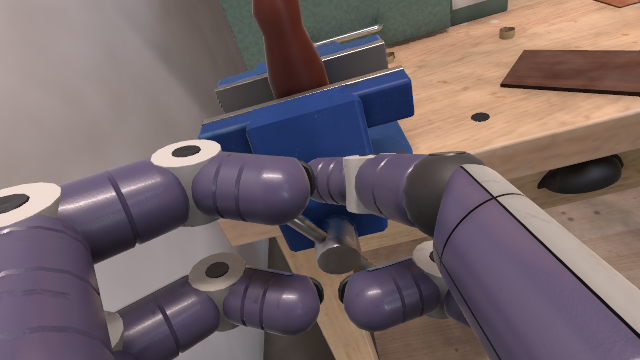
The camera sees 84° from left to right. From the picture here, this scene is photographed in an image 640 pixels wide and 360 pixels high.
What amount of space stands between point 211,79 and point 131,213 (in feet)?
4.451

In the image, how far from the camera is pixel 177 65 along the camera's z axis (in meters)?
1.080

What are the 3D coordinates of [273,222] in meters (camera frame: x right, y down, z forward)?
(-0.016, 0.015, 0.124)

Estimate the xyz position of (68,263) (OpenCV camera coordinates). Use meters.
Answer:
(-0.060, 0.020, 0.085)

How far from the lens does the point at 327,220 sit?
0.235m

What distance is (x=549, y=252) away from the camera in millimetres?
71

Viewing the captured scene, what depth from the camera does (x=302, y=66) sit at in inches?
9.36

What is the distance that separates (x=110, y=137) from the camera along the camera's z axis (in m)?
0.683

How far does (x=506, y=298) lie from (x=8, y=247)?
4.31 inches

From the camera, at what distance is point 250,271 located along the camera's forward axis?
0.531 ft

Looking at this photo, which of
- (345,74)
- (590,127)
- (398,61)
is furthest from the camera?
(398,61)

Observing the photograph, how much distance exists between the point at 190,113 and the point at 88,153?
0.497m

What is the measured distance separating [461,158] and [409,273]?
64 mm

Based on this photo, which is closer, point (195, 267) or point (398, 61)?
point (195, 267)

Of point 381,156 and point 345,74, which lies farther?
point 345,74

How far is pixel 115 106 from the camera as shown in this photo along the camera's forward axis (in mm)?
724

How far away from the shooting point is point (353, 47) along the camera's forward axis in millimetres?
286

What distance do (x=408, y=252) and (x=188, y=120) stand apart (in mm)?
760

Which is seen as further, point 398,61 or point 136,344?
point 398,61

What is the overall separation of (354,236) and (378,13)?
45.6cm

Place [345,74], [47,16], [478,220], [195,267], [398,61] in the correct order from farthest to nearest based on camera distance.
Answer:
[47,16]
[398,61]
[345,74]
[195,267]
[478,220]

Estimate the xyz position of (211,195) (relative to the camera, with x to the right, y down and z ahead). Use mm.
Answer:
(-38, 5, 124)

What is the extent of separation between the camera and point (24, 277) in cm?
7.4
